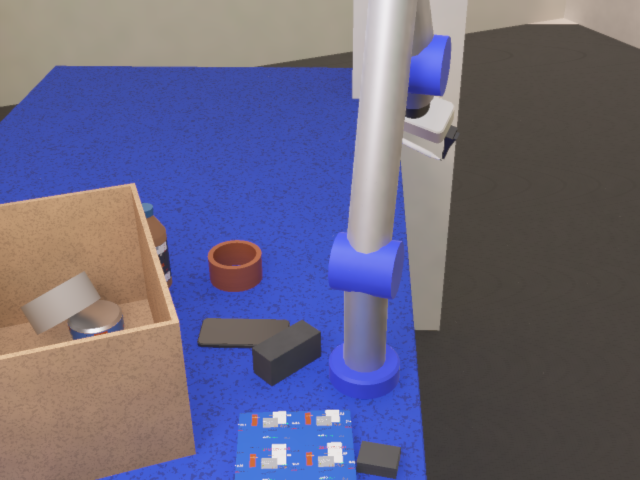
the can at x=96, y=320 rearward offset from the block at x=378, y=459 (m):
0.2
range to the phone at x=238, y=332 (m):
1.3
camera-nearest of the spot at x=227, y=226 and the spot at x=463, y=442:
spot at x=227, y=226
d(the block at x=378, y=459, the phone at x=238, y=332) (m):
0.3
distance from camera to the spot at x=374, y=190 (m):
1.0
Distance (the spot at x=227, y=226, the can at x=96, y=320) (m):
0.4
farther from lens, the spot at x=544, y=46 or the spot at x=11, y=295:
spot at x=544, y=46
